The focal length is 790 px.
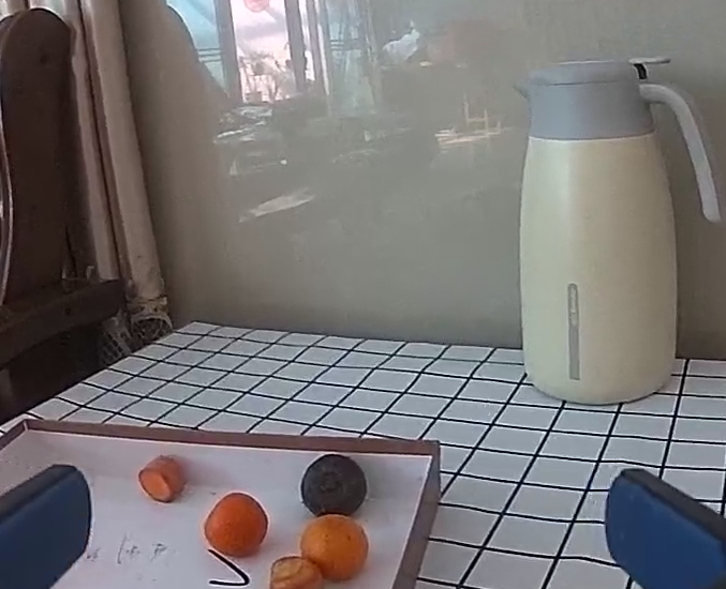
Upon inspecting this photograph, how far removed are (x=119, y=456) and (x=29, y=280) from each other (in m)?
0.381

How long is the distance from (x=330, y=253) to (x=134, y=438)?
1.203 feet

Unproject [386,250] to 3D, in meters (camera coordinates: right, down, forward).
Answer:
(0.025, -0.047, 0.843)

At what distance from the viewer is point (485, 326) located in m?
0.813

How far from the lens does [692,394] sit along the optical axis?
24.61 inches

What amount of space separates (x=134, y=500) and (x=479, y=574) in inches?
10.08

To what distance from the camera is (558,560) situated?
17.68 inches

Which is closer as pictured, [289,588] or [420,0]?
[289,588]

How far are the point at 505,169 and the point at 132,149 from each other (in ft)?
1.484

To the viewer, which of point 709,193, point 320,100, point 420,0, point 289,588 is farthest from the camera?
point 320,100

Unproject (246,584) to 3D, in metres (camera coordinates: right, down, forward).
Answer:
(-0.069, 0.173, 0.453)

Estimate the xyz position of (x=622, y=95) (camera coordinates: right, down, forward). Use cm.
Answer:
(19.7, -15.0, 57.4)

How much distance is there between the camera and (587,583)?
42.3cm

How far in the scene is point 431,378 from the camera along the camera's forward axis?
0.726 m

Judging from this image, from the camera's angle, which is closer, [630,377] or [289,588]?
[289,588]

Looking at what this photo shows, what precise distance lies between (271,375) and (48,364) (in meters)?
0.284

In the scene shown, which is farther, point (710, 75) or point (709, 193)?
point (710, 75)

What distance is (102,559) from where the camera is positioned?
19.04 inches

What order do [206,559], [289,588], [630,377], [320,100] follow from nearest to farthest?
[289,588]
[206,559]
[630,377]
[320,100]

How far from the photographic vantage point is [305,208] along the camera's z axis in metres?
0.877

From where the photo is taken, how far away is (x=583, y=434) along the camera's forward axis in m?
0.592

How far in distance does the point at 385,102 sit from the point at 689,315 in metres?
0.366

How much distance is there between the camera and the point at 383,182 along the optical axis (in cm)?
82.4
